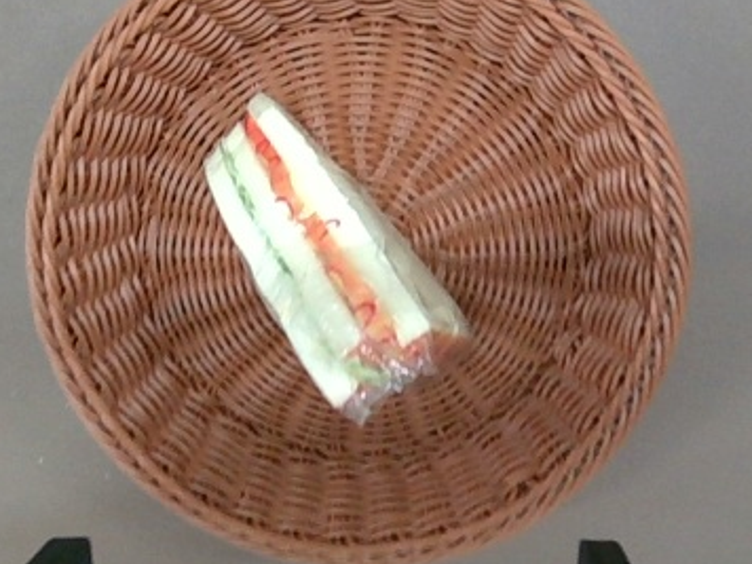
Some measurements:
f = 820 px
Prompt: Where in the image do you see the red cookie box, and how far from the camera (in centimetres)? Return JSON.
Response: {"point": null, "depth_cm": null}

Prompt: Point to the wicker basket. Return JSON.
Response: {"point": [569, 87]}

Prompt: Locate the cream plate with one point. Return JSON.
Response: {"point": null}

